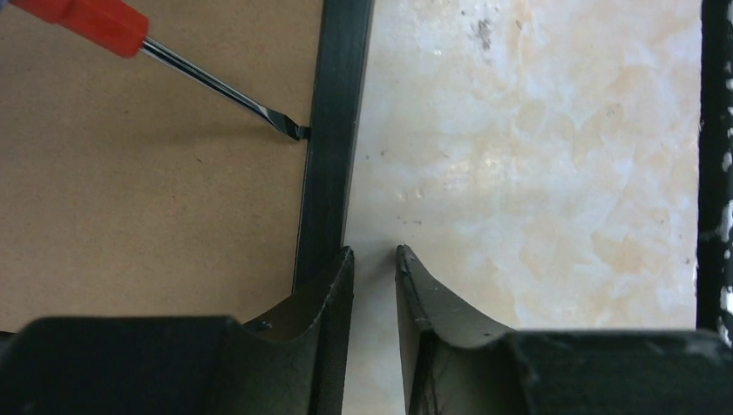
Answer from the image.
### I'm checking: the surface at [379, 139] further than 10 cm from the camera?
yes

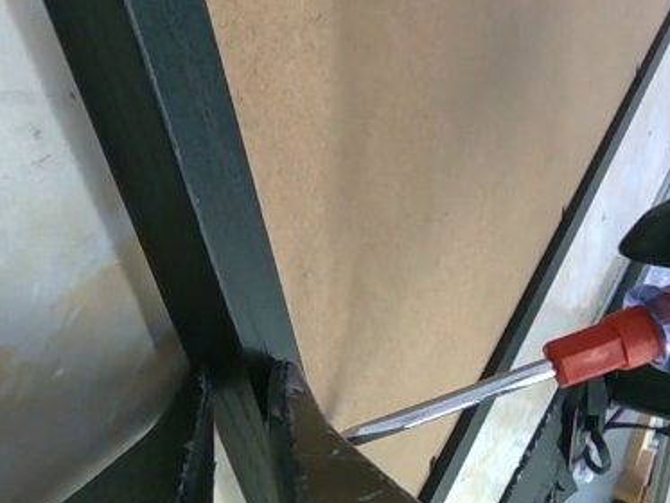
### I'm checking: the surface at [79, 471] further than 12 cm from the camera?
no

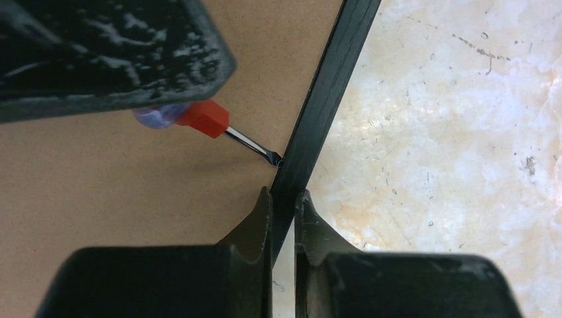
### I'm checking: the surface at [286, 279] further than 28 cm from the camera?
no

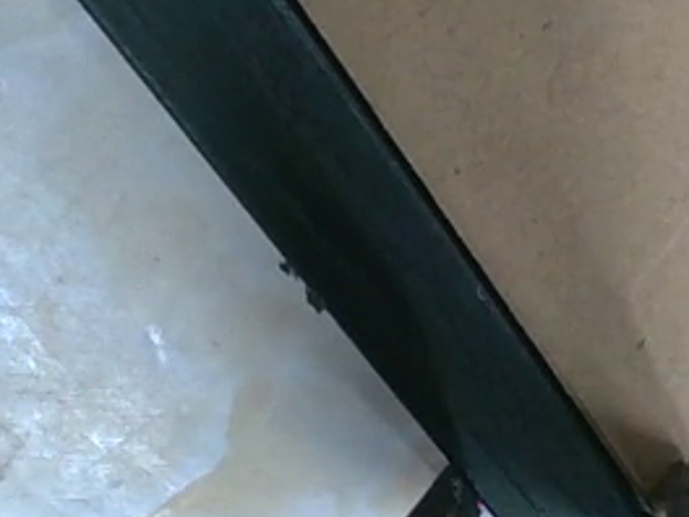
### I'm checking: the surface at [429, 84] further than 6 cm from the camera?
yes

